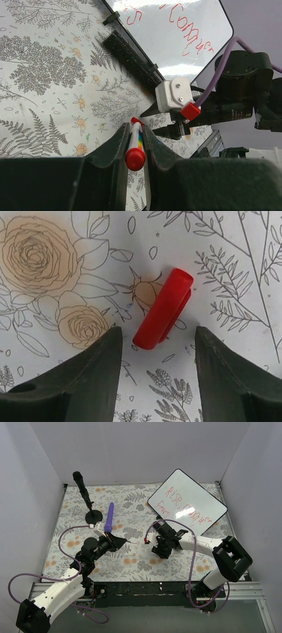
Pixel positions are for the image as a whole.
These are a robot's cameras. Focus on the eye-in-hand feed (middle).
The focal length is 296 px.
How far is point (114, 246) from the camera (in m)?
0.132
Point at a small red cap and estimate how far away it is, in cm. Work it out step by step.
Pixel: (165, 299)
Edge pixels: (143, 348), (187, 272)
Apparent span = √((187 − 143)² + (348 − 272)²) = 88 px
True span ≈ 4.3 cm
Depth = focal length × true span ÷ apparent span = 296 × 4.3 ÷ 88 = 14.5 cm
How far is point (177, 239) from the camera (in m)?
0.131
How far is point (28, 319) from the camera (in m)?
0.149
